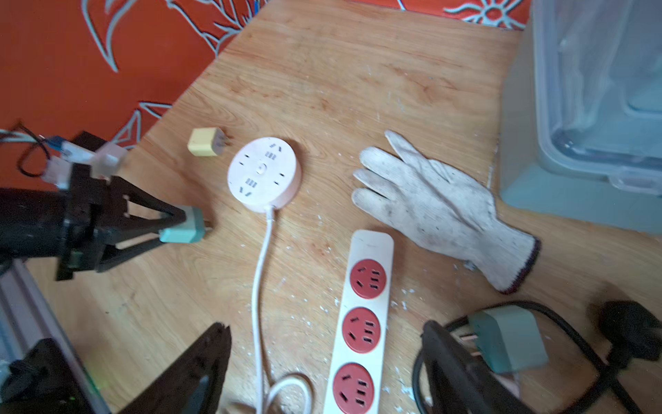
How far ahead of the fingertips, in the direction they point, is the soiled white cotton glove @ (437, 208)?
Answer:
17.1 centimeters from the fingertips.
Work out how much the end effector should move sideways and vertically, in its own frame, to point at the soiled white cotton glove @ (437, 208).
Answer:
You'd move 12.6 centimeters to the right and 3.5 centimeters down.
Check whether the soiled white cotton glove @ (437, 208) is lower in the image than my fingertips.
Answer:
No.
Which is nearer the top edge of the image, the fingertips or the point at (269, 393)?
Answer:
The fingertips are nearer the top of the image than the point at (269, 393).
